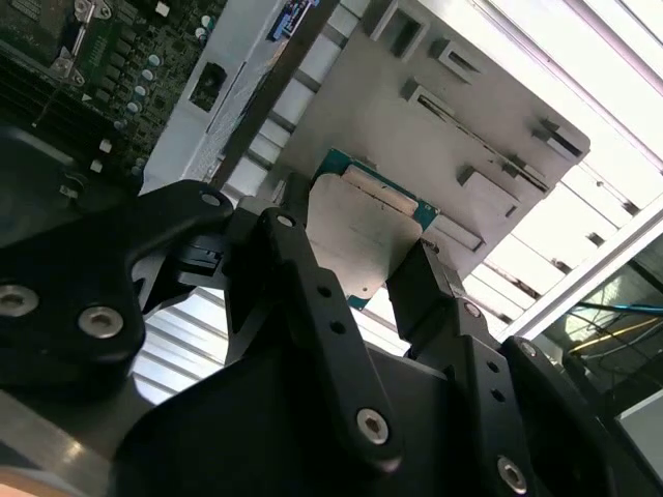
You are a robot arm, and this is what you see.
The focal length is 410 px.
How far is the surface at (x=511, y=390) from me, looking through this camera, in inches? 3.5 in
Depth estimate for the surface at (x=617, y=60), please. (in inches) 12.6 in
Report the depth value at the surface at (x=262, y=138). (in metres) 0.353 m
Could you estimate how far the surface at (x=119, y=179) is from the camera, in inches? 13.9 in
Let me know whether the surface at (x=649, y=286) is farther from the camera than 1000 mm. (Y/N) Y
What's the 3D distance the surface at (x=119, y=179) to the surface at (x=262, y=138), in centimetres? 12.9 cm
